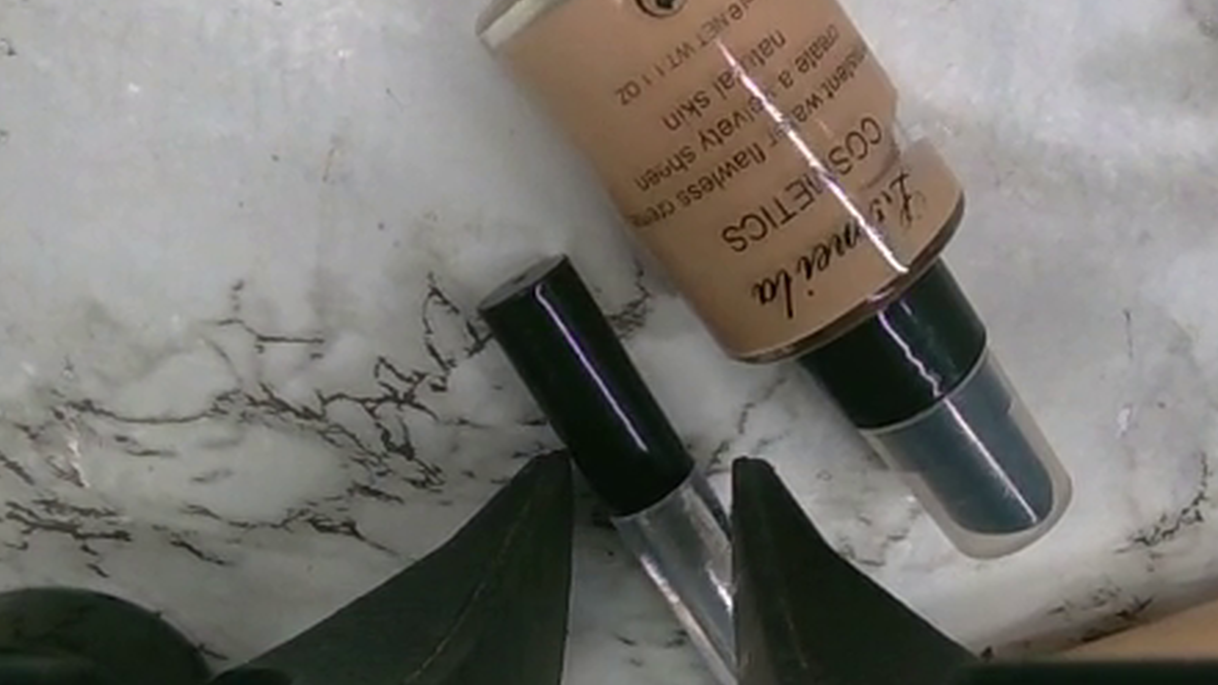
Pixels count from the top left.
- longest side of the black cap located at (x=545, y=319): 4 cm
